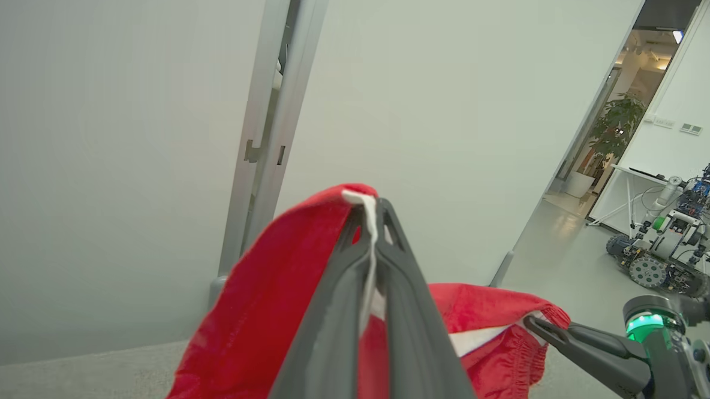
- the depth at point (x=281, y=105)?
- Around 47.1 cm
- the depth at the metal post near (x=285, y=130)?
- Around 49.0 cm
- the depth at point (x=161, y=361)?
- Around 26.9 cm
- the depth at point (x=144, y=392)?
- Around 23.2 cm
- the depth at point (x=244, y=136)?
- Around 46.4 cm
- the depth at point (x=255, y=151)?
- Around 48.3 cm
